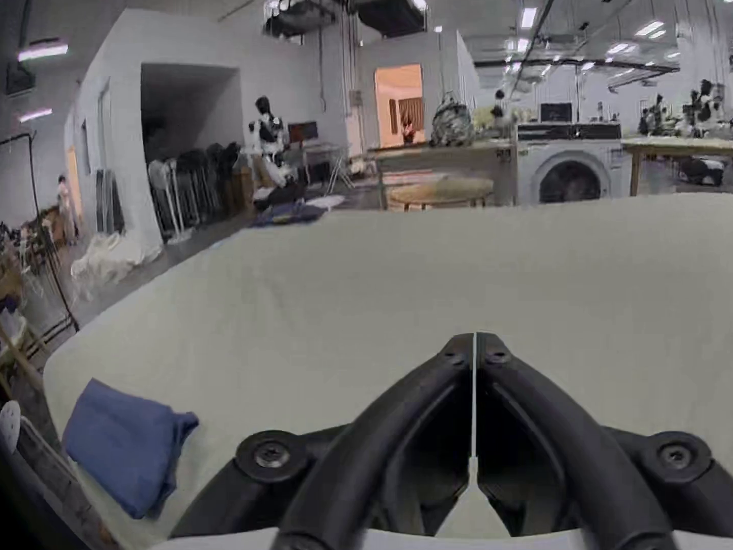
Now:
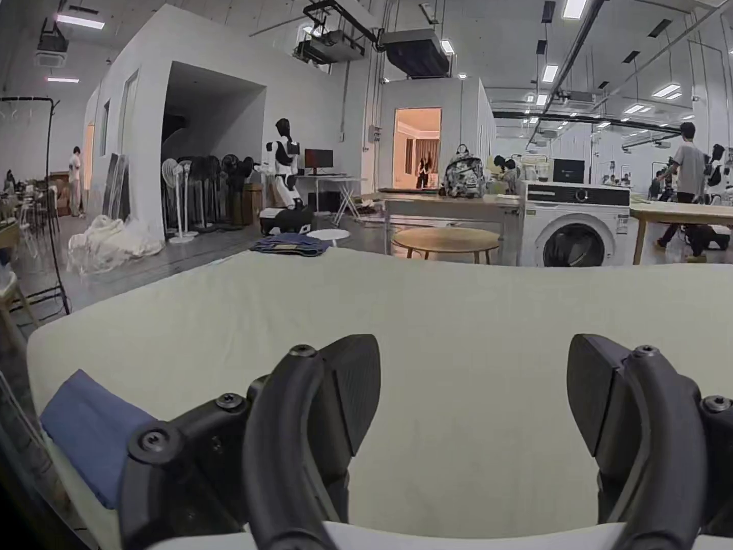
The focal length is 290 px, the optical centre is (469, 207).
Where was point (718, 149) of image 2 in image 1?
[706, 84]
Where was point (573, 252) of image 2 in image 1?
[569, 191]
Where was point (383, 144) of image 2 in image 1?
[366, 107]
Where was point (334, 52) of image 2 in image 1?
[305, 22]
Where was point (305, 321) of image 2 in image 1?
[312, 285]
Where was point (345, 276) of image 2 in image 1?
[345, 236]
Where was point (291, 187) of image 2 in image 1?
[279, 164]
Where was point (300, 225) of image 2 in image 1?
[294, 199]
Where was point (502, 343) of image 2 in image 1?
[511, 278]
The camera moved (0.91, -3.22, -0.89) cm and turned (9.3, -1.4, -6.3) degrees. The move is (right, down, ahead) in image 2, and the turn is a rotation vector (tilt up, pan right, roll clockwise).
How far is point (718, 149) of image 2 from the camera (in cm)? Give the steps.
Same point in image 1: (706, 84)
Lens distortion: too large to triangulate
Estimated depth ≈ 322.0 cm
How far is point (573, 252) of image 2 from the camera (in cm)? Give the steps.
Same point in image 1: (569, 191)
Lens distortion: small
With the camera's turn undone = (569, 191) rotated by (-9.3, 1.4, 6.3) degrees = (576, 250)
Shift in x = 576 - 573 = 3 px, too small to triangulate
Estimated depth ≈ 154.0 cm
